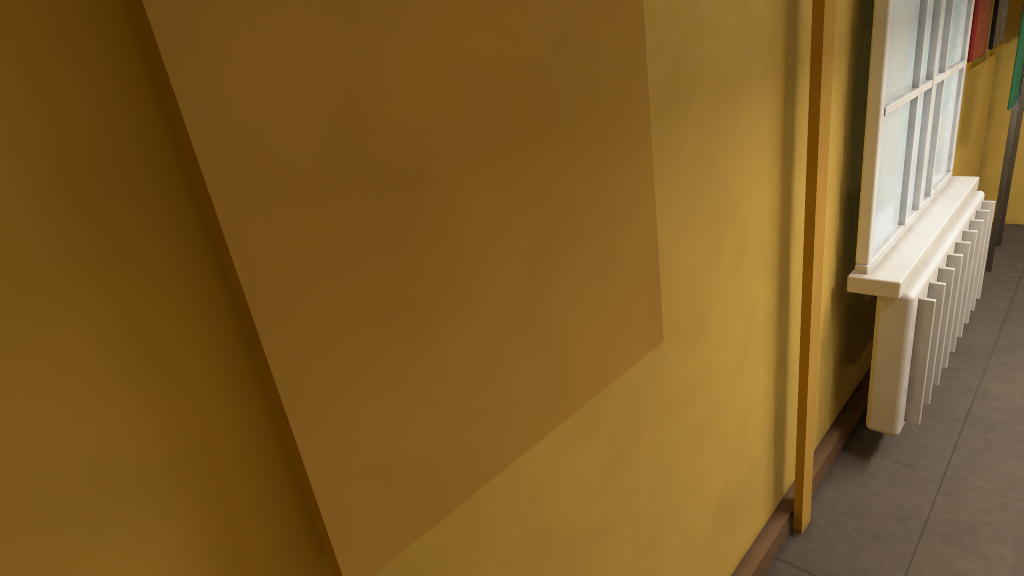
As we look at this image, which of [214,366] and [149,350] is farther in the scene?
[214,366]

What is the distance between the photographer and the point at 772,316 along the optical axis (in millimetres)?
2432

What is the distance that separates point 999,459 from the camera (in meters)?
3.11

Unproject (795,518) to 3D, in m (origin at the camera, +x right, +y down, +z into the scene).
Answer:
(1.392, 1.132, 2.842)

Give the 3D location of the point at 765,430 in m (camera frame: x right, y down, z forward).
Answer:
(1.136, 0.638, 2.594)

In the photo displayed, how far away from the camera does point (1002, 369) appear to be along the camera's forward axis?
382.3 cm

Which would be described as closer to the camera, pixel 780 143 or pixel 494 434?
pixel 494 434

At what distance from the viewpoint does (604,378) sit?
4.618 feet

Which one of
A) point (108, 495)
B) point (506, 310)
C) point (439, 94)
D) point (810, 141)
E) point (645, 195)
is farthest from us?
point (810, 141)

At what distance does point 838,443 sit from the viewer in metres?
3.30

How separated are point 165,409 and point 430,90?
60.9 cm

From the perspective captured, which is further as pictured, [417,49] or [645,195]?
[645,195]

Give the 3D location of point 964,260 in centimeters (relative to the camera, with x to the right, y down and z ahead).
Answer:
(264.6, -16.1, 338.6)

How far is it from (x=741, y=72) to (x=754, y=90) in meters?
0.12

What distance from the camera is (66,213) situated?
27.35 inches

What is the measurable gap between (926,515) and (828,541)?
1.723 feet

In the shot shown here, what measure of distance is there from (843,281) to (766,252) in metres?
1.14

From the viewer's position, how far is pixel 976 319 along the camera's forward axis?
443.7 centimetres

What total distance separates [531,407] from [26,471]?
81.9 cm

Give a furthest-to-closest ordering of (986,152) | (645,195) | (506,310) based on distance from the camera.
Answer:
(986,152) > (645,195) > (506,310)

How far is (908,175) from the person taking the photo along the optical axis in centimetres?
315.2

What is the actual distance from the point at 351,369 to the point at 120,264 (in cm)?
33.5

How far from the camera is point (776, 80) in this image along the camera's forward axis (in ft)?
6.84
